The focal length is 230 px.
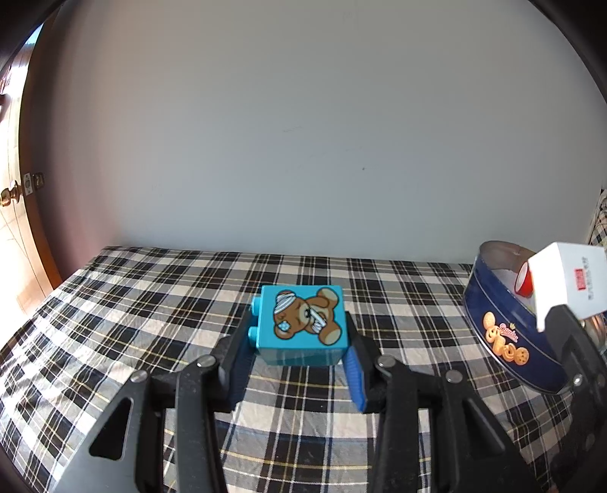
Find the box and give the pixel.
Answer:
(569, 281)

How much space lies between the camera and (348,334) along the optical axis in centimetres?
9.4

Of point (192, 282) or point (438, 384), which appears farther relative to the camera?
point (192, 282)

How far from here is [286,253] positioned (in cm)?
36.8

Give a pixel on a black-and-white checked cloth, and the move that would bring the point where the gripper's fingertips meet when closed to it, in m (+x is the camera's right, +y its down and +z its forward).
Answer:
[152,303], offset (-0.178, 0.020, 0.111)

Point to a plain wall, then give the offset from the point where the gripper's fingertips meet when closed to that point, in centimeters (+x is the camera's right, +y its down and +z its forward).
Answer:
[304, 133], offset (1.0, -21.1, 16.0)

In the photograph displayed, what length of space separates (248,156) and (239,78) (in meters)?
0.128

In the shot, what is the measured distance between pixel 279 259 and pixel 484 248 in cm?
31.8

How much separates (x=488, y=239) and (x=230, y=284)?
17.77 inches

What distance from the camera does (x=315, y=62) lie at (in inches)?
9.34

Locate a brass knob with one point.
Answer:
(10,195)

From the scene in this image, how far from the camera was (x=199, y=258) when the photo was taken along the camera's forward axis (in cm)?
34.5

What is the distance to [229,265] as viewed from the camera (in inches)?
12.93

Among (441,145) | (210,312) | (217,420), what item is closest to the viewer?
(217,420)

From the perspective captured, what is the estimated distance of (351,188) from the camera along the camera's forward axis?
0.319 m

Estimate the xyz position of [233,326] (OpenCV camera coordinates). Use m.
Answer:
(-0.064, 0.068, 0.223)

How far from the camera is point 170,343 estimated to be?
7.58 inches

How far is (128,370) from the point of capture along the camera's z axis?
0.505ft

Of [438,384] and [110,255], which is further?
[110,255]

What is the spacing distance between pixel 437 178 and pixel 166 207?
45.0cm

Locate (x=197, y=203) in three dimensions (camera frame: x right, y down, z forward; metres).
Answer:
(-0.162, -0.090, 0.347)
